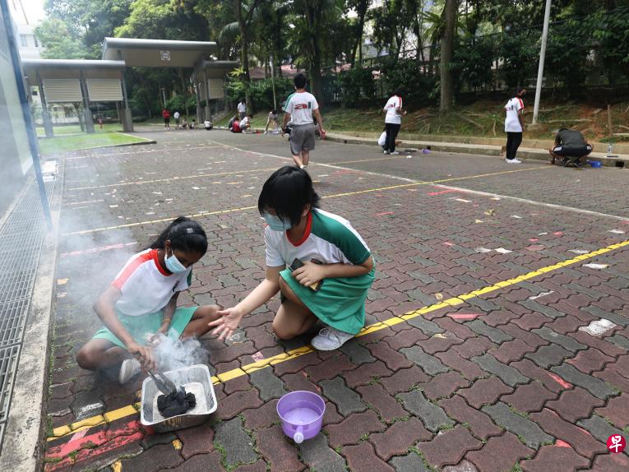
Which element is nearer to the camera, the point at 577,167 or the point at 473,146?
the point at 577,167

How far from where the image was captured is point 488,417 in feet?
7.44

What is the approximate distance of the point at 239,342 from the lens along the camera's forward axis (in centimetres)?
307

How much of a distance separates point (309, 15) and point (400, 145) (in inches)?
383

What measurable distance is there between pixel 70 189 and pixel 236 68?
25.2 m

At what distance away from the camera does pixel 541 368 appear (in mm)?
2649

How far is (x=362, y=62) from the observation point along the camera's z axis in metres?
21.4

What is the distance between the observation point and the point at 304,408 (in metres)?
2.31

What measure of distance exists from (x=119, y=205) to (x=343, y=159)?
653 centimetres

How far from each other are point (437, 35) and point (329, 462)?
17367mm

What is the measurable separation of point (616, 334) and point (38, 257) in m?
5.23

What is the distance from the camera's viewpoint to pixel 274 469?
1988 millimetres

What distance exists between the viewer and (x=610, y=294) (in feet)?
11.8

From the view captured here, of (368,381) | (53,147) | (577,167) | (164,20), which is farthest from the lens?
(164,20)

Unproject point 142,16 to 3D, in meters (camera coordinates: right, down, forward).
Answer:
(-13.96, -17.87, 35.85)

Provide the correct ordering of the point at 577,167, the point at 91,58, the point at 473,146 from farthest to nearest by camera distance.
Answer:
the point at 91,58 > the point at 473,146 > the point at 577,167

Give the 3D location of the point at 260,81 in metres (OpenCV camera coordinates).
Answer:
(-3.74, -10.63, 30.40)

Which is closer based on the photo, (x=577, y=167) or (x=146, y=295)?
(x=146, y=295)

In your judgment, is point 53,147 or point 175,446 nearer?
point 175,446

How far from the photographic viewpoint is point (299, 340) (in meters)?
3.06

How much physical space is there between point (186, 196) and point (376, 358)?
583 centimetres

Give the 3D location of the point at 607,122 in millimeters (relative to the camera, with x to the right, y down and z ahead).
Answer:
(8228, -3200, 12368)

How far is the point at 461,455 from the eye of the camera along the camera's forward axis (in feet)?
6.66
